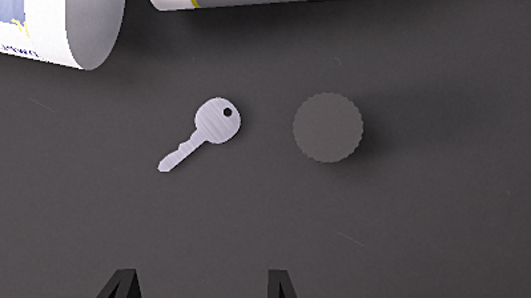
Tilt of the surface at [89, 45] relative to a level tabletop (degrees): 90 deg
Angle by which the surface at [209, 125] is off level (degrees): 0 deg
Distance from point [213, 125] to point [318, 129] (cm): 5 centimetres
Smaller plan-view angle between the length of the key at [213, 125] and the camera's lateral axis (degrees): 40 deg
